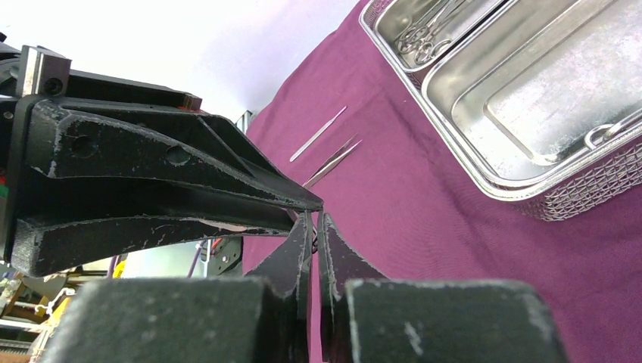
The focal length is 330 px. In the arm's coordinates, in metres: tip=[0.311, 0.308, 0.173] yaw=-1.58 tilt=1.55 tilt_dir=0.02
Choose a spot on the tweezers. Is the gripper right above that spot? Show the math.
Tweezers: at (346, 149)
Going straight down, the gripper lands at: (462, 301)
Error right in the picture ≈ -0.099 m
Error up in the picture ≈ 0.218 m
Picture right, in the arm's axes = (cos(yaw), sin(yaw)) = (cos(-1.58), sin(-1.58)) = (-0.009, -1.000)
Picture up, in the arm's axes = (-sin(yaw), cos(yaw)) = (1.000, -0.009)
Move = error right * picture right + error up * picture up = -0.099 * (-0.009, -1.000) + 0.218 * (1.000, -0.009) = (0.219, 0.097) m
Target = tip + move = (0.311, 0.308) + (0.219, 0.097) = (0.530, 0.405) m
Length of the move = sqrt(0.219^2 + 0.097^2) = 0.240 m
Lined up (within 0.02 m)? 0.240 >= 0.02, so no
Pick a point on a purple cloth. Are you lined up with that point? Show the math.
Purple cloth: at (431, 231)
Going straight down, the gripper lands at: (462, 301)
Error right in the picture ≈ -0.011 m
Error up in the picture ≈ 0.064 m
Picture right, in the arm's axes = (cos(yaw), sin(yaw)) = (cos(-1.58), sin(-1.58)) = (-0.009, -1.000)
Picture up, in the arm's axes = (-sin(yaw), cos(yaw)) = (1.000, -0.009)
Move = error right * picture right + error up * picture up = -0.011 * (-0.009, -1.000) + 0.064 * (1.000, -0.009) = (0.064, 0.010) m
Target = tip + move = (0.311, 0.308) + (0.064, 0.010) = (0.375, 0.318) m
Length of the move = sqrt(0.064^2 + 0.010^2) = 0.065 m
Lined up (within 0.02 m)? 0.065 >= 0.02, so no
